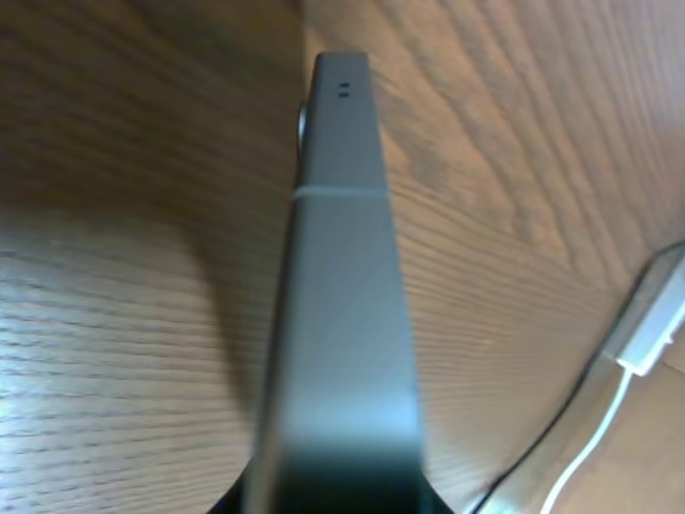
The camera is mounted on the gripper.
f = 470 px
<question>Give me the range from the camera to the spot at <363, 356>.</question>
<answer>4.9 centimeters</answer>
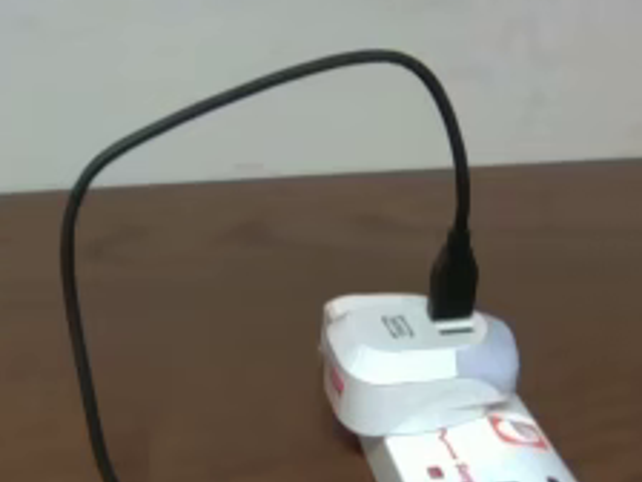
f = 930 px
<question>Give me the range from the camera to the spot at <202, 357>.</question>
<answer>42.9 centimeters</answer>
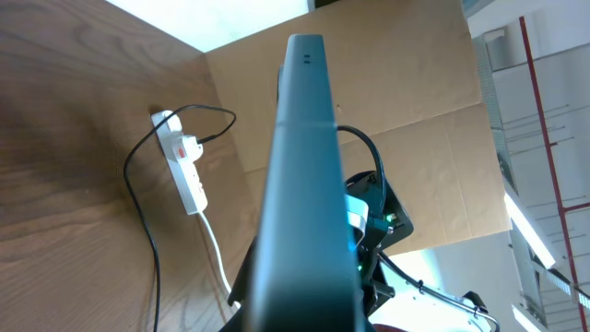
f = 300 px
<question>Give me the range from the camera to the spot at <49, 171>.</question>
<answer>33.4 centimeters</answer>
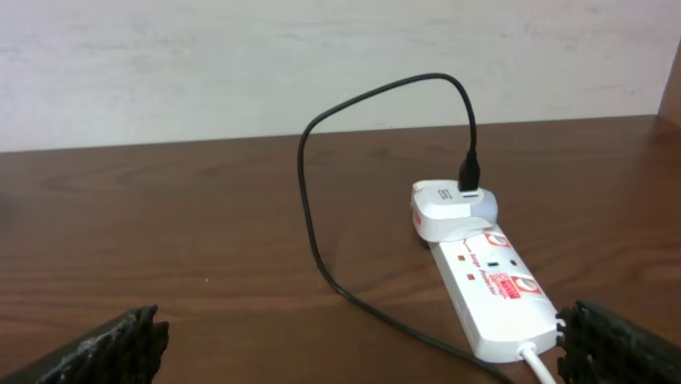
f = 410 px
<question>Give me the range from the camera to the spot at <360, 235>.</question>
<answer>39.3 centimeters</answer>
